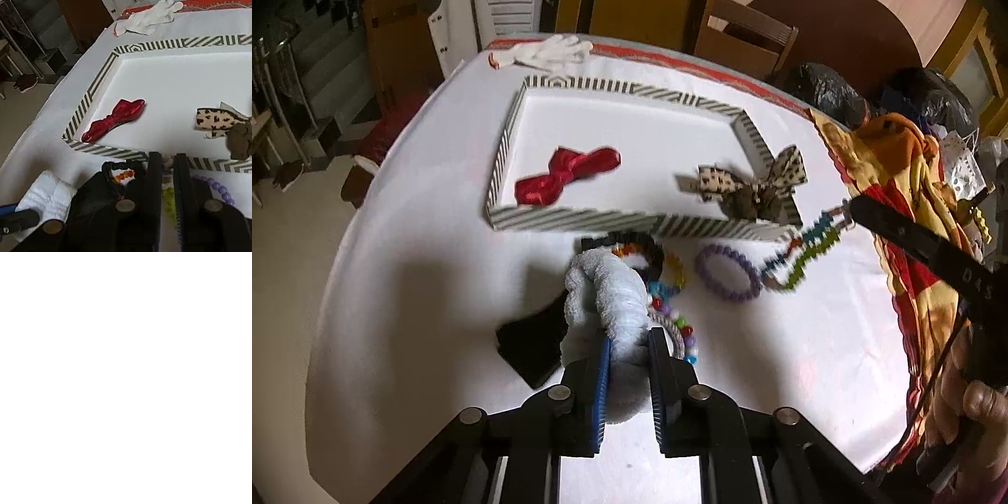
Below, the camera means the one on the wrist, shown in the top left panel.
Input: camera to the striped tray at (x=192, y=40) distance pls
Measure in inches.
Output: 14.9
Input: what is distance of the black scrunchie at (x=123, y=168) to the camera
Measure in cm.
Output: 32.5
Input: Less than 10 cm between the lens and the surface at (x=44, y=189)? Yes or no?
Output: No
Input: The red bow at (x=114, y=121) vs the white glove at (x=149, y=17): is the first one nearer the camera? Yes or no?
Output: Yes
